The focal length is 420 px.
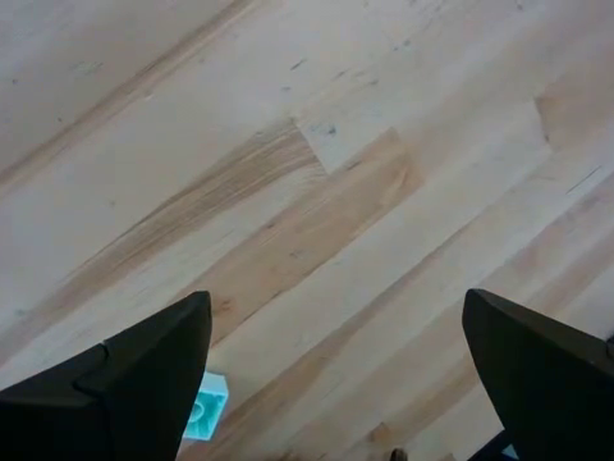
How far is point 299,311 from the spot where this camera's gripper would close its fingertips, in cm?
15.4

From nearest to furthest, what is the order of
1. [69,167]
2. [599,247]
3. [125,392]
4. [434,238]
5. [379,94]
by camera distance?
[125,392]
[69,167]
[379,94]
[434,238]
[599,247]

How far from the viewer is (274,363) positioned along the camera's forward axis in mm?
264

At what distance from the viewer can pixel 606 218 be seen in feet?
1.045

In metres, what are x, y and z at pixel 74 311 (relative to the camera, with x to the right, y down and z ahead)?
(-0.125, 0.044, 0.220)

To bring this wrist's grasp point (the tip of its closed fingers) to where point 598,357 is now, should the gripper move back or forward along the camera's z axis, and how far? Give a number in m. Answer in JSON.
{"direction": "back", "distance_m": 0.041}

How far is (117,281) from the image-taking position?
0.222 metres

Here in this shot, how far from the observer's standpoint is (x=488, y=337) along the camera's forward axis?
0.094 meters

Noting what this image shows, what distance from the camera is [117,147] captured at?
0.206 m

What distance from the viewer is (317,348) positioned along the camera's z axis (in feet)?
0.889

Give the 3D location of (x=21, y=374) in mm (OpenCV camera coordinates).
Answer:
(-155, 78, 220)

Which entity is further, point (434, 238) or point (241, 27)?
point (434, 238)

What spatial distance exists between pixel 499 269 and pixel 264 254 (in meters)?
0.174

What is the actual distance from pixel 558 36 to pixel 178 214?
259 millimetres

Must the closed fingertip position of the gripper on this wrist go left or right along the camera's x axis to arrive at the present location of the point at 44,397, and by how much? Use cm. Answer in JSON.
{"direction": "left", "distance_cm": 4.5}

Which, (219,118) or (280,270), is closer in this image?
(219,118)

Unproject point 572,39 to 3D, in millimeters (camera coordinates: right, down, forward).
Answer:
(171, -123, 267)

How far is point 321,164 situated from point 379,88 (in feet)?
0.178

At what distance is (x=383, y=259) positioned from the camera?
0.879 feet

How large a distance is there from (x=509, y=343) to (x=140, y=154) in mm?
188

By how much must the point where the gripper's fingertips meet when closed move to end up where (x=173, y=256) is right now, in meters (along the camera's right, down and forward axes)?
(-0.083, -0.006, 0.118)

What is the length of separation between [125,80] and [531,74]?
0.242 m

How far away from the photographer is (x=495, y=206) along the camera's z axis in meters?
0.284

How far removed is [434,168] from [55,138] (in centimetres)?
21.1

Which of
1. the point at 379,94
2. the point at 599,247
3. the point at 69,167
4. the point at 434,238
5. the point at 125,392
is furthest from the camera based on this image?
the point at 599,247

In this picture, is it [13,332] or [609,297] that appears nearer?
[13,332]

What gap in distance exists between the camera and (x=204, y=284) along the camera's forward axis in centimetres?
23.7
